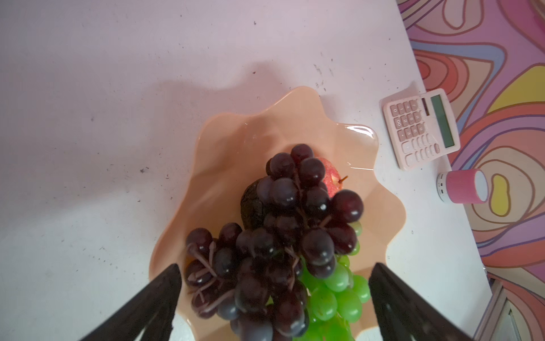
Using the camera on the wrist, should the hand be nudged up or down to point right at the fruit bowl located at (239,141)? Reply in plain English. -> I'd say up.
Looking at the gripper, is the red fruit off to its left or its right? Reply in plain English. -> Right, as far as I can tell.
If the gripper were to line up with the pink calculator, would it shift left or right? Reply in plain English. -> I'd say right.
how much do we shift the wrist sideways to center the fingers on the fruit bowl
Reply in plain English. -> 0.032 m to the left, roughly.
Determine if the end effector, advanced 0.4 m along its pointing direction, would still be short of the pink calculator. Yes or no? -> No.
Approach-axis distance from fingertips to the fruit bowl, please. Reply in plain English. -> The fruit bowl is 0.112 m ahead.
